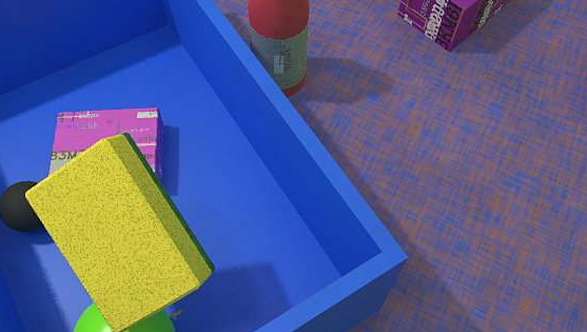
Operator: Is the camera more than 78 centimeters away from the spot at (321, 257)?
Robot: No
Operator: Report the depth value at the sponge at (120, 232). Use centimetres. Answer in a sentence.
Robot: From the lens, the sponge at (120, 232) is about 35.2 centimeters away.
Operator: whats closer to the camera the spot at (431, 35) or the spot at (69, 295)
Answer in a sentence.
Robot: In the comparison between the spot at (431, 35) and the spot at (69, 295), the closer to the camera is the spot at (69, 295).
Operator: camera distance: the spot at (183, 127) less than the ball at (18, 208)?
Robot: No
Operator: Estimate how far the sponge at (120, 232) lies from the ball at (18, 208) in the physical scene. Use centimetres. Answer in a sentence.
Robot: As the crow flies, the ball at (18, 208) to the sponge at (120, 232) is 16.2 centimeters.
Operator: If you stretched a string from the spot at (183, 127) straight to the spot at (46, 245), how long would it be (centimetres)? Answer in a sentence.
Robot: The vector from the spot at (183, 127) to the spot at (46, 245) has a length of 16.0 centimeters.
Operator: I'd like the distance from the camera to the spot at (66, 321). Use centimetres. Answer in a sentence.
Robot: The estimated depth of the spot at (66, 321) from the camera is 46.2 centimeters.
